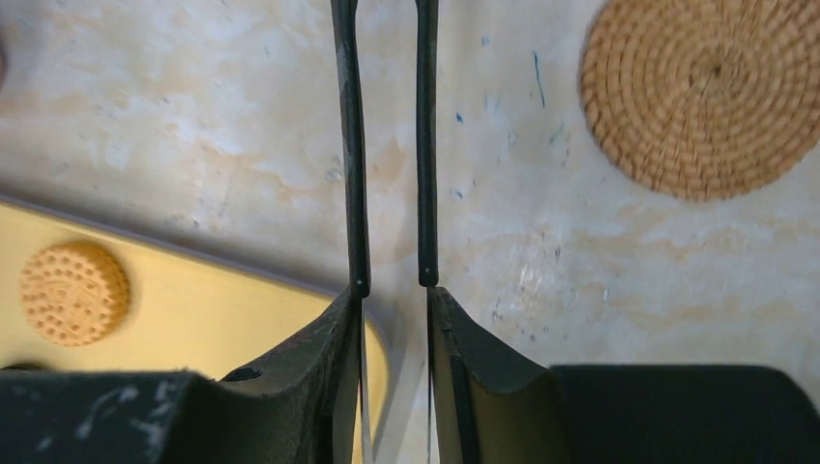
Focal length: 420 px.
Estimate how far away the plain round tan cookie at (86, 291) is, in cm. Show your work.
Real size ≈ 4.8 cm
Endpoints: (23, 301), (128, 286)
Size in the image = √((128 - 23)² + (301 - 286)²) = 106 px
Depth = focal length · real size / size in the image = 420 · 4.8 / 106 = 19.0 cm
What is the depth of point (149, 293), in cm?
20.1
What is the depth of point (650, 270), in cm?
19.2
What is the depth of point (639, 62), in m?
0.18
